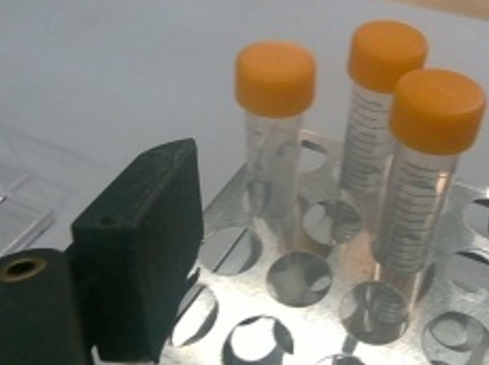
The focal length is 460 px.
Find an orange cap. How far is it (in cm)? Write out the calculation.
Pixel: (275, 64)
Edge pixels: (237, 79), (313, 79)
Span in the image = 313 - 237 = 76 px
Actual span: about 1.9 cm
Depth = focal length * actual span / span in the image = 460 * 1.9 / 76 = 11.5 cm
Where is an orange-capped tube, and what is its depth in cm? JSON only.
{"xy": [441, 102], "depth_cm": 10.2}
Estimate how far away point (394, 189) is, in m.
0.122
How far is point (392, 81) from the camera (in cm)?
12.2
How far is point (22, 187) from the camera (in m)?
0.257
